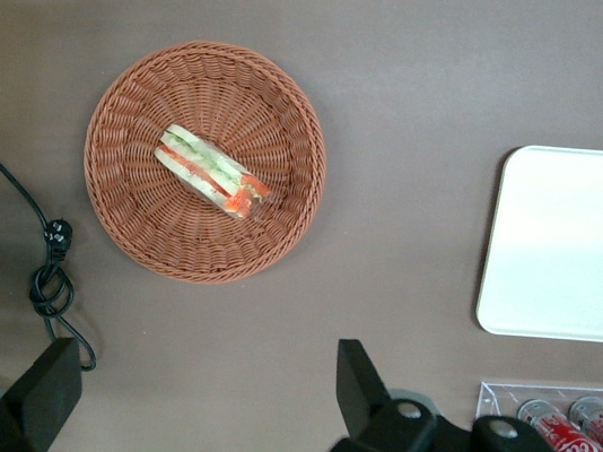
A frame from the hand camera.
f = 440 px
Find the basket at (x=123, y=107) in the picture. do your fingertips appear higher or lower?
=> lower
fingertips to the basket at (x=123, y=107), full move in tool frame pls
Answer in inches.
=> left by 5.3in / up by 4.2in / forward by 15.8in
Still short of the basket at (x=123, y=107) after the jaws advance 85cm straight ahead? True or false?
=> false
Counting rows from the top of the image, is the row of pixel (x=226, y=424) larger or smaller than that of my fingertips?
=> larger
